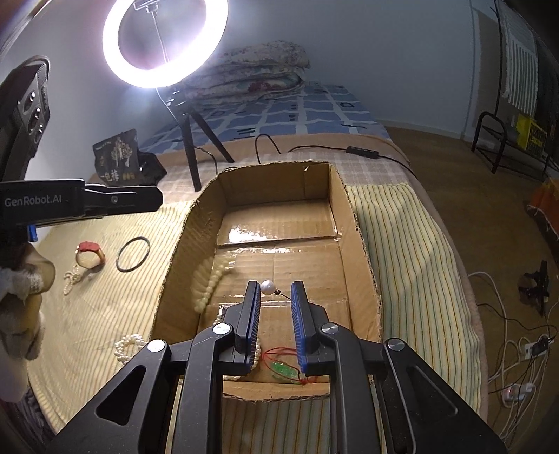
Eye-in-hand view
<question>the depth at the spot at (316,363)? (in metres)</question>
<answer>0.065</answer>
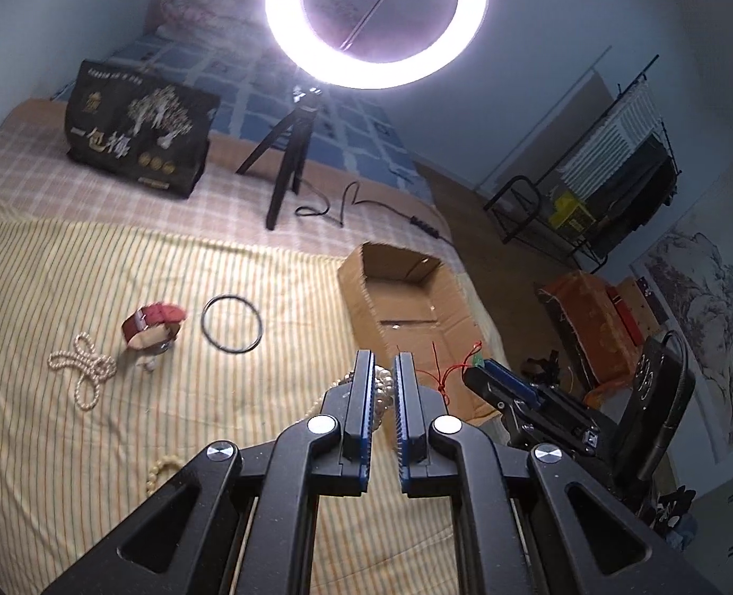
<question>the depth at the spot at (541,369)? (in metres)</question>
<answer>1.216</answer>
